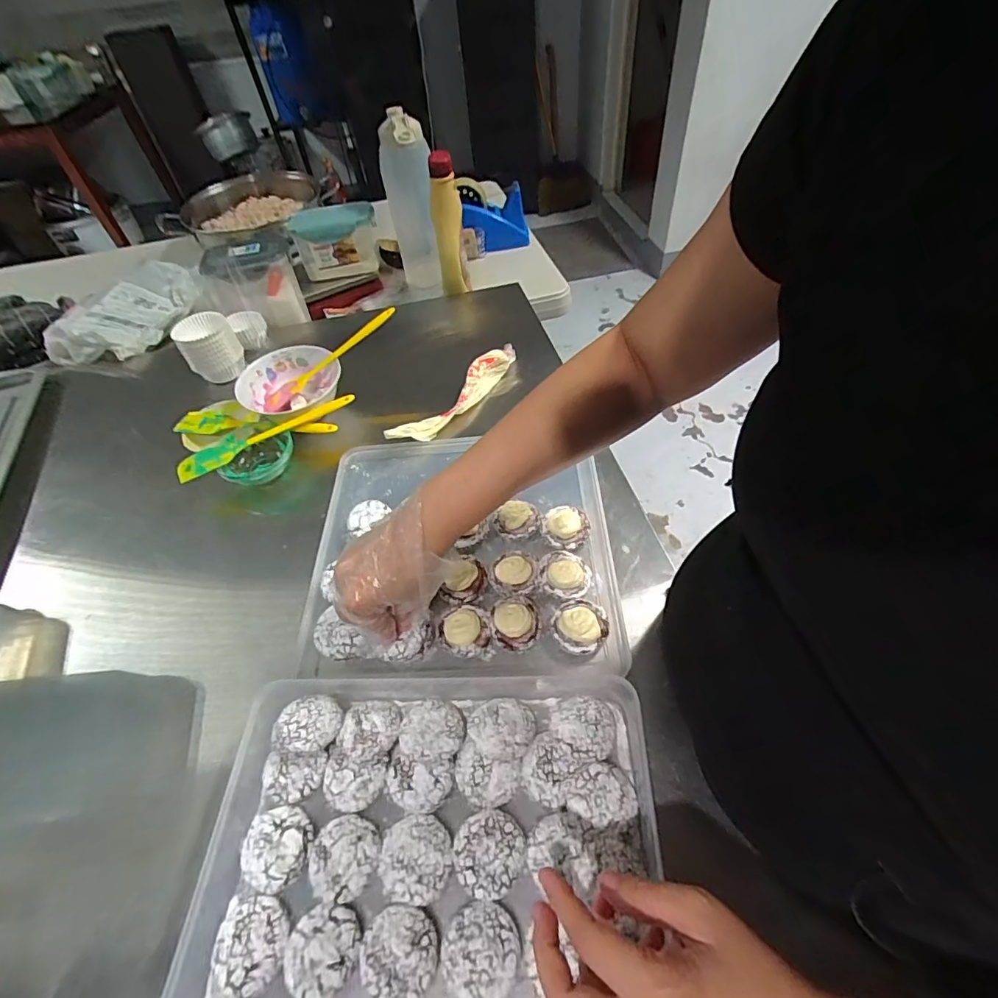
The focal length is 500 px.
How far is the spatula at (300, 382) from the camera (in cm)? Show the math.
Edge pixels: (264, 407), (395, 311)
Actual size ≈ 21.0 cm
Size in the image = √((395 − 264)² + (407 − 311)²) = 162 px
Distance from the camera = focal length × actual size / size in the image = 500 × 21.0 / 162 = 64.8 cm
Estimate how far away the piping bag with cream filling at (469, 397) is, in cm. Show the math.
Edge pixels: (391, 440), (511, 345)
Actual size ≈ 19.4 cm
Size in the image = √((511 − 391)² + (440 − 345)²) = 153 px
Distance from the camera = focal length × actual size / size in the image = 500 × 19.4 / 153 = 63.4 cm
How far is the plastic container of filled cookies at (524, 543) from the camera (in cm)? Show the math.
Edge pixels: (300, 624), (625, 622)
Actual size ≈ 33.2 cm
Size in the image = √((625 − 300)² + (624 − 622)²) = 325 px
Distance from the camera = focal length × actual size / size in the image = 500 × 33.2 / 325 = 51.1 cm
